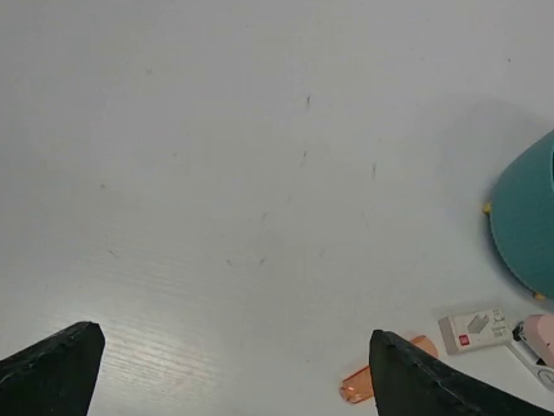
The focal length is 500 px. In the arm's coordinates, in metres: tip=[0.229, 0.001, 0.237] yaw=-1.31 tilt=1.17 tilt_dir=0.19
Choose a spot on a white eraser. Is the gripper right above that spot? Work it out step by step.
White eraser: at (473, 330)
Where the gripper would land: (189, 392)
Offset right in the picture ≈ 0.224 m
Offset up in the picture ≈ 0.052 m
Picture right, in the arm's axes = (cos(yaw), sin(yaw)) = (cos(-1.31), sin(-1.31)) = (0.258, -0.966)
Picture up, in the arm's axes = (-sin(yaw), cos(yaw)) = (0.966, 0.258)
Move = offset right × picture right + offset up × picture up = 0.224 × (0.258, -0.966) + 0.052 × (0.966, 0.258) = (0.108, -0.203) m
New position = tip + move = (0.229, 0.001) + (0.108, -0.203) = (0.337, -0.202) m
Length of the move = √(0.108² + (-0.203)²) = 0.230 m
Lined up (within 0.02 m)? 0.230 ≥ 0.02, so no
